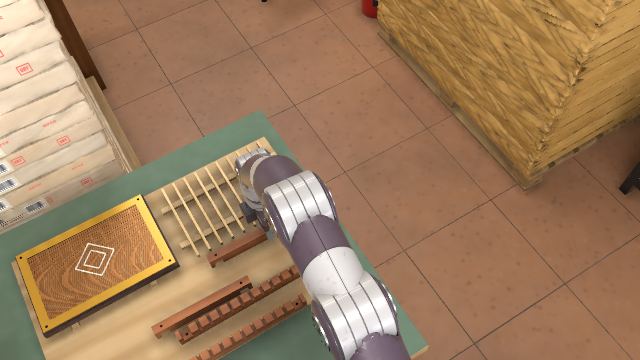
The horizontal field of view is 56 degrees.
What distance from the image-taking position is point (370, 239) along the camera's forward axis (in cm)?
220.0

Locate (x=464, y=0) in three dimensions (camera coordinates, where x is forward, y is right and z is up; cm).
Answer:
(203.8, 49.3, 61.2)

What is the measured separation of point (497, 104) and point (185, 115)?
49.95 inches

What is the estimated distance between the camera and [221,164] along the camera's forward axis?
139.8cm

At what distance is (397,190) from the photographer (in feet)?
7.570

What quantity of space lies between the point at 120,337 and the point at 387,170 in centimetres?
139.0

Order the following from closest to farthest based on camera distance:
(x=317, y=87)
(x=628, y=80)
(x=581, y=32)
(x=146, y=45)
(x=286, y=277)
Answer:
(x=286, y=277), (x=581, y=32), (x=628, y=80), (x=317, y=87), (x=146, y=45)

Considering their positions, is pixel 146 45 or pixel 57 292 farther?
pixel 146 45

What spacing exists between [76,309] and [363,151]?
1436 millimetres

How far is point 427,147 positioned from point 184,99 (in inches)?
41.56

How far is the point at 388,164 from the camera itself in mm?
2372

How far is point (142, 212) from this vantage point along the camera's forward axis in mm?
1303

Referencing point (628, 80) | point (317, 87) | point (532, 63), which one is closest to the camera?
point (532, 63)

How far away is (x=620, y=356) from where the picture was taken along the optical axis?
1948mm

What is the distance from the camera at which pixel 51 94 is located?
1194 millimetres

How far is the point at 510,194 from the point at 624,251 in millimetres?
438

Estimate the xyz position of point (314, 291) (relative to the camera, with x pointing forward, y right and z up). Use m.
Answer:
(0.765, -0.007, -0.143)

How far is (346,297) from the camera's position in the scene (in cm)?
74.0

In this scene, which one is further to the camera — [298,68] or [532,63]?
[298,68]

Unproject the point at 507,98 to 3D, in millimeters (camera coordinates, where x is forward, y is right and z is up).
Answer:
(2095, 657, 285)

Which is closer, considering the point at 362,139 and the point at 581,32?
the point at 581,32

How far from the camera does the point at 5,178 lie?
1.288 metres

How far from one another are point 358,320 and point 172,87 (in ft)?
6.882
